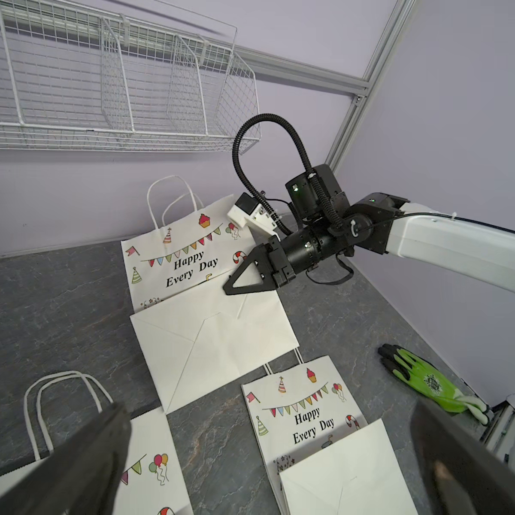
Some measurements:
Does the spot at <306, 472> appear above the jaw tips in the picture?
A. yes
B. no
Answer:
B
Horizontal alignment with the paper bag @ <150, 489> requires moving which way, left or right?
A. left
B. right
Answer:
A
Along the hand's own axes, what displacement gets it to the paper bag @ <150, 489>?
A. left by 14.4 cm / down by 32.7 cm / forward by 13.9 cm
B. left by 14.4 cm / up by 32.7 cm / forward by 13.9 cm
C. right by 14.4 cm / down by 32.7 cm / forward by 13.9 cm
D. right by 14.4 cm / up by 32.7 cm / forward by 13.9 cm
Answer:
A
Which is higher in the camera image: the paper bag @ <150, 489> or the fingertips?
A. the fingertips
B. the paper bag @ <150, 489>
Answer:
A
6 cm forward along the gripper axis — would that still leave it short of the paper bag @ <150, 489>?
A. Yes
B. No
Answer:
A
